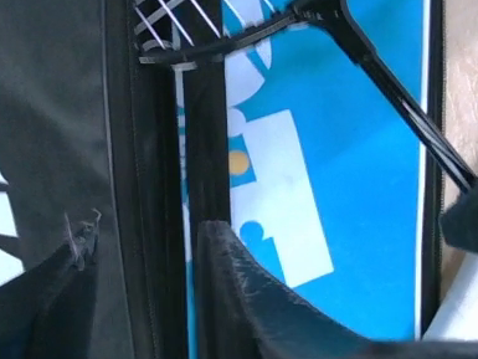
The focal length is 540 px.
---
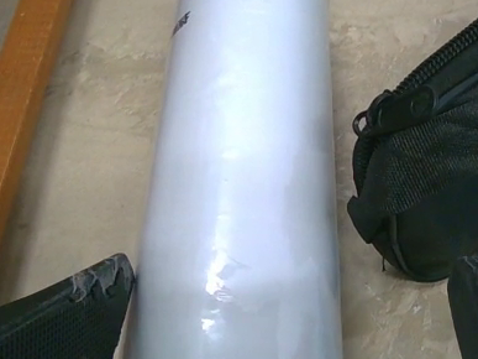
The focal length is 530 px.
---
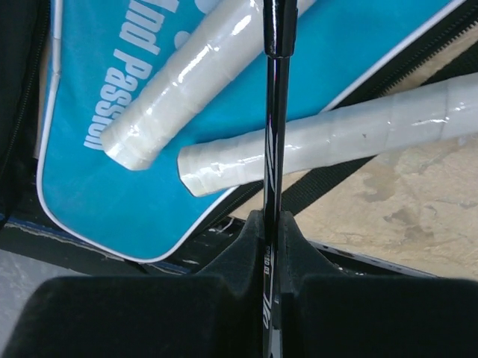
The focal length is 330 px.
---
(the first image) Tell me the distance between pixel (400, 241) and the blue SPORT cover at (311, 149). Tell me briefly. Looks like 6.4 centimetres.
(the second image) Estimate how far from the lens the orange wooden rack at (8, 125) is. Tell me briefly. It's roughly 22.9 centimetres from the lens.
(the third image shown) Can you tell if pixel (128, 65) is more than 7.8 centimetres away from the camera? Yes
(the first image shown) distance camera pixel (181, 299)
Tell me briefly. Depth: 24.7 centimetres.
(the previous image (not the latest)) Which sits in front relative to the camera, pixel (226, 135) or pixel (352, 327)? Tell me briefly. I'd say pixel (226, 135).
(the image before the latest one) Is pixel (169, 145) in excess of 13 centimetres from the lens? Yes
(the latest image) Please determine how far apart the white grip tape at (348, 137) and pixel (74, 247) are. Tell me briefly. They're about 25.7 centimetres apart.
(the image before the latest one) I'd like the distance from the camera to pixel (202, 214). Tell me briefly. About 14.2 centimetres from the camera.
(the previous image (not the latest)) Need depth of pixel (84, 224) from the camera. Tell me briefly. Maybe 22.6 centimetres.
